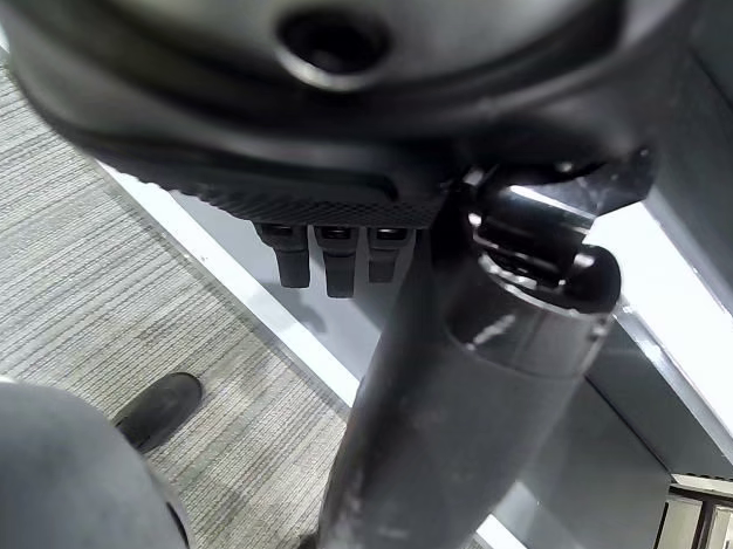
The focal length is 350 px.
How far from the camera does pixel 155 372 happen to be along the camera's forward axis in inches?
19.84

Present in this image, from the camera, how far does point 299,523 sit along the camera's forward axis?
0.516 meters

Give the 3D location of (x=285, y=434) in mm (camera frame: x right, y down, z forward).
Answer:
(-124, 245, 536)

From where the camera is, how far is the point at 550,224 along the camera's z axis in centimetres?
5.9

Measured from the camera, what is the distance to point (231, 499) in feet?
1.631

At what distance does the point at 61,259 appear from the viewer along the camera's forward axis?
50.4 cm

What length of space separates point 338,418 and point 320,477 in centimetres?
8.8

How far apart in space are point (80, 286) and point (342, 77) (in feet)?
1.964

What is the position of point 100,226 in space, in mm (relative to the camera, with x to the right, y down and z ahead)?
(-380, -68, 527)

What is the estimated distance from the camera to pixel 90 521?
2.34 inches

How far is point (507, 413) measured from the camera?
0.066 m

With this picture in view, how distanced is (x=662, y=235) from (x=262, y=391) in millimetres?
524

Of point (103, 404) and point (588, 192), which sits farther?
point (103, 404)

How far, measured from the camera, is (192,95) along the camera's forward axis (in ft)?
0.163

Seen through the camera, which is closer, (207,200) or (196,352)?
(207,200)

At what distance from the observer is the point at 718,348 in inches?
6.00

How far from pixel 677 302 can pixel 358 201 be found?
162mm

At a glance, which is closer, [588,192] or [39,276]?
[588,192]

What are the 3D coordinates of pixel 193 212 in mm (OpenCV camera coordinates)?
(-213, -76, 452)

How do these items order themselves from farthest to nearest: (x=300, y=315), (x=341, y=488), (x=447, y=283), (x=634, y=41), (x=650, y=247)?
1. (x=300, y=315)
2. (x=650, y=247)
3. (x=341, y=488)
4. (x=447, y=283)
5. (x=634, y=41)

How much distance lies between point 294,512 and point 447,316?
0.582m

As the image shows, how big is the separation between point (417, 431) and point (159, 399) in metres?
0.506

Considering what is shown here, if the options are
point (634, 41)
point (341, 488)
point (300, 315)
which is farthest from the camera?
point (300, 315)
